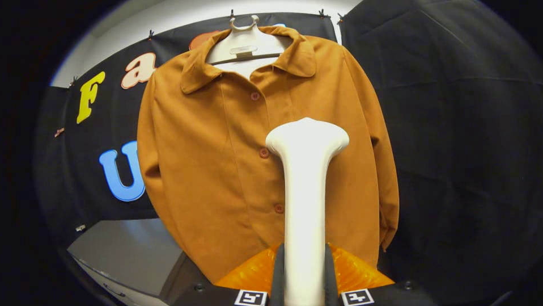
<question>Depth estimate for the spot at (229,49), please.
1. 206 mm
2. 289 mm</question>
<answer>2.</answer>
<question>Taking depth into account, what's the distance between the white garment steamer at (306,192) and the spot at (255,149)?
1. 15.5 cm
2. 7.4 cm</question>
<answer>1.</answer>
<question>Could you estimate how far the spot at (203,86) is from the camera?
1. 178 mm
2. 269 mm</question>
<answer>2.</answer>
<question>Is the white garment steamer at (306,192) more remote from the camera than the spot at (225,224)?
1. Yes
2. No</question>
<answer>2.</answer>
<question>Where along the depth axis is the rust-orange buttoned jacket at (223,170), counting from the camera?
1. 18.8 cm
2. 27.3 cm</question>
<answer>2.</answer>
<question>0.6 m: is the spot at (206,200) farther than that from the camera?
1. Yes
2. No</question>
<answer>2.</answer>
